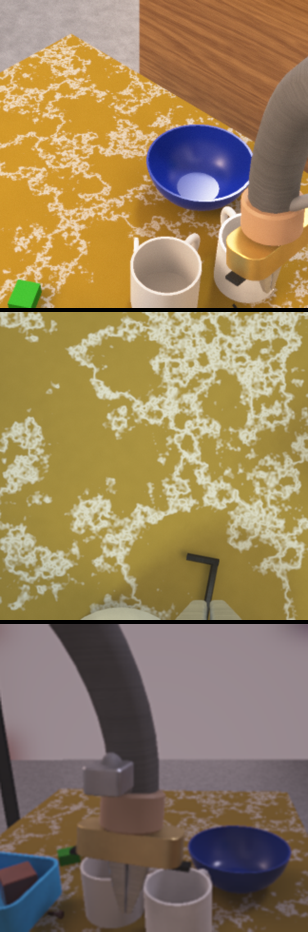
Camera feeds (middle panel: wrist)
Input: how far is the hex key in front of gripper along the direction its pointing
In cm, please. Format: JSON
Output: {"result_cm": 8}
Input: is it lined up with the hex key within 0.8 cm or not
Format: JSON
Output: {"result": false}
